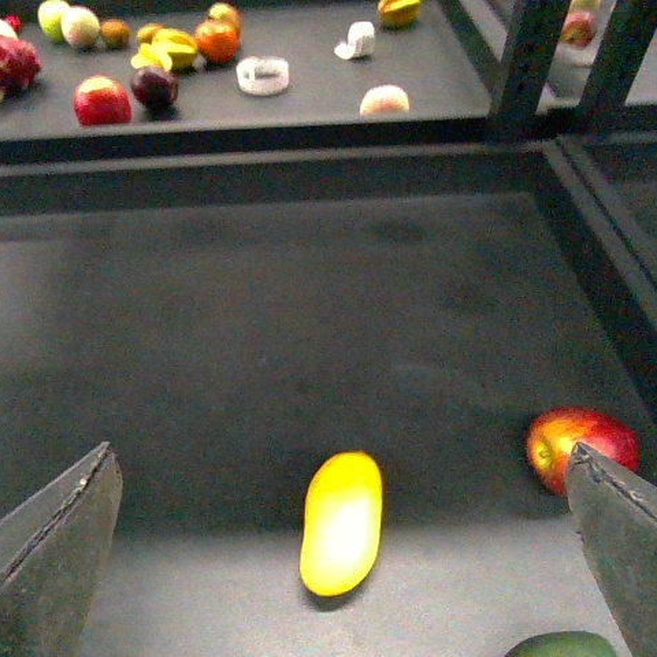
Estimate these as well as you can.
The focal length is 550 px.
Operator: How wide must the gripper open to fit around the mango @ x=344, y=523?
(a) 0.06 metres
(b) 0.10 metres
(c) 0.04 metres
Robot: a
Operator: Measure longest side of the mango @ x=344, y=523.
(a) 0.04 metres
(b) 0.11 metres
(c) 0.19 metres
(d) 0.07 metres
Robot: b
Operator: Is the mango @ x=344, y=523 nearer the camera than the back shelf @ x=301, y=103, or is it the reverse?
(a) the mango
(b) the back shelf
Robot: a
